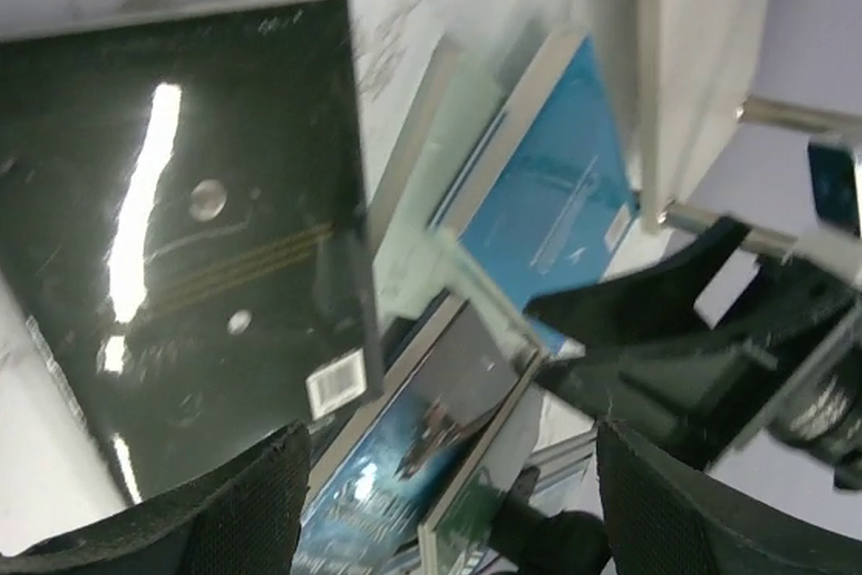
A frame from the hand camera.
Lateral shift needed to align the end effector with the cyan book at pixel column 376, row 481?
Close to 5.2 centimetres to the left.
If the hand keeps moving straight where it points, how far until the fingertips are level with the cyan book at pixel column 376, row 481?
That'd be 11.2 centimetres.
